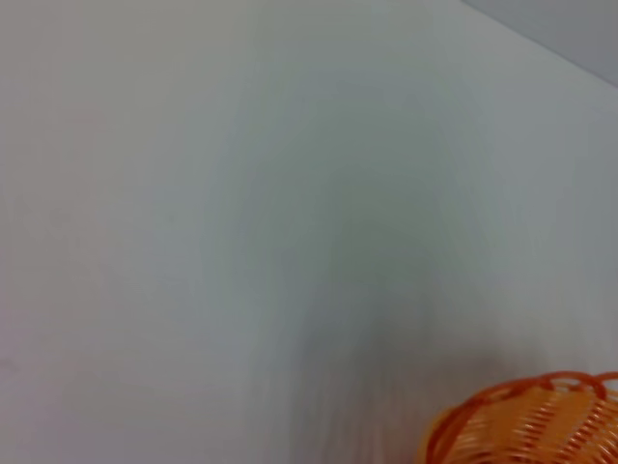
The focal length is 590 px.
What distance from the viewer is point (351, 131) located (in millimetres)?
262

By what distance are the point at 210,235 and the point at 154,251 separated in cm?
2.2

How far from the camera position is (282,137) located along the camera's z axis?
240mm

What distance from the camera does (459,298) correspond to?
26.7 cm

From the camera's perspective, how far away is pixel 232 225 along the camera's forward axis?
0.215 metres

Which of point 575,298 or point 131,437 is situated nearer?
point 131,437

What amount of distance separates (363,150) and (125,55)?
107 millimetres

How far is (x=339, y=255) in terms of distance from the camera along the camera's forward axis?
0.779 ft

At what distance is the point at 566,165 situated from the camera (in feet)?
1.137

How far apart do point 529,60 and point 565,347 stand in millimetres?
174

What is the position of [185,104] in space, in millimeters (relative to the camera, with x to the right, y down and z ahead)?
(-43, -49, 220)

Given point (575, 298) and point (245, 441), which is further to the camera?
point (575, 298)

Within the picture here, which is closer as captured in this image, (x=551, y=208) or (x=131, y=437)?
(x=131, y=437)

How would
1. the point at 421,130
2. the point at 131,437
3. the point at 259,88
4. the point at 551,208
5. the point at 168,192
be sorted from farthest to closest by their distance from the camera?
the point at 551,208, the point at 421,130, the point at 259,88, the point at 168,192, the point at 131,437

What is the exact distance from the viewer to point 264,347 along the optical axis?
20.7 centimetres

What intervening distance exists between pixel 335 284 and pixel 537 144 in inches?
6.90

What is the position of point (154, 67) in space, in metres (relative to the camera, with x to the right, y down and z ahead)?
(-0.055, -0.062, 0.218)

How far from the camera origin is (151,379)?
0.183 metres

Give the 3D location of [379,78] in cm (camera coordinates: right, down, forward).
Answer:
(3.7, -7.5, 28.3)

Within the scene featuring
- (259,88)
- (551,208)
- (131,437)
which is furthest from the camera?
(551,208)

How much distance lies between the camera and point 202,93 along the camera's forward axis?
0.226 meters

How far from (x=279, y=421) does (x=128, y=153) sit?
10.5 centimetres

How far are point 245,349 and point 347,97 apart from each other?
0.416 ft
